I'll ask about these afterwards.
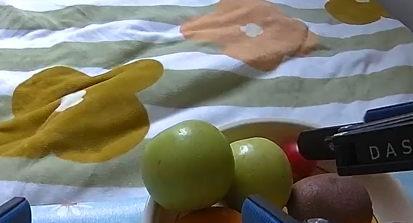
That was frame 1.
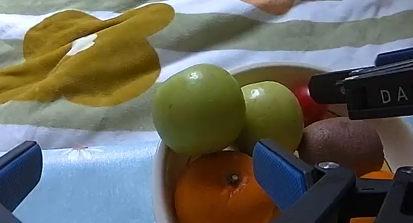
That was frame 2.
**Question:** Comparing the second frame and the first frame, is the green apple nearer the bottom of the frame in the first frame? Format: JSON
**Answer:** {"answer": "yes"}

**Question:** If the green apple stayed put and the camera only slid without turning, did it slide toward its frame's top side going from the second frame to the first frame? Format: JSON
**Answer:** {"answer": "yes"}

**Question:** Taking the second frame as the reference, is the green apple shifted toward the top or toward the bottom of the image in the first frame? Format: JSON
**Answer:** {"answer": "toward the bottom"}

